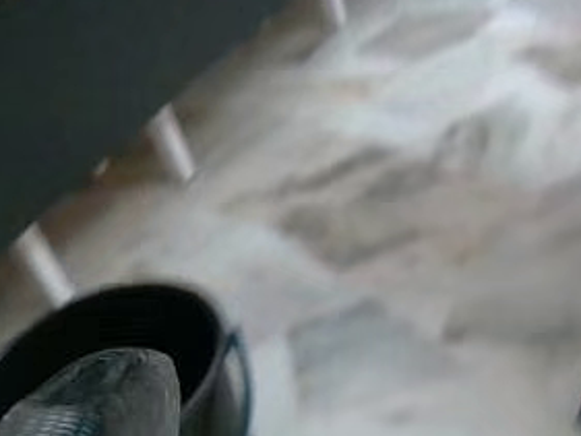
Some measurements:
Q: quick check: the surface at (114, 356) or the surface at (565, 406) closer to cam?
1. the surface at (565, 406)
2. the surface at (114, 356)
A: 2
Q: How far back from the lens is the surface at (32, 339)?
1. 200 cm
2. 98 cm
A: 2
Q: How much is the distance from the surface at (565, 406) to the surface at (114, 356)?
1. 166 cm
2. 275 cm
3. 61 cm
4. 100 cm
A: 4
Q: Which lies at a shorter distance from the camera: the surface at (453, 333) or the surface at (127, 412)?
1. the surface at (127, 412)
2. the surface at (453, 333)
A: 1
